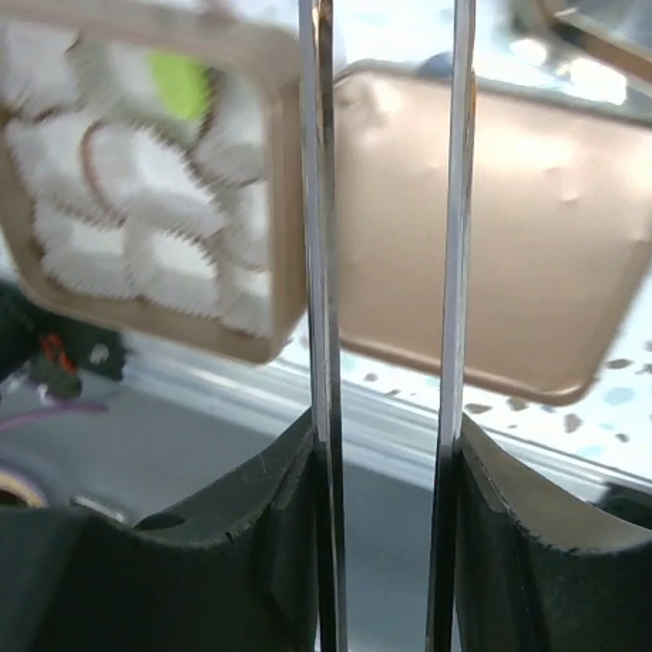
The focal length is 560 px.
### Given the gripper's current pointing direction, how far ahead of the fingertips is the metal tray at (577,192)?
6.5 inches.

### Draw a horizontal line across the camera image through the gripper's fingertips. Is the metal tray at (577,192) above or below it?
Above.

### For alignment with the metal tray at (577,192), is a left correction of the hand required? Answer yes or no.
No.

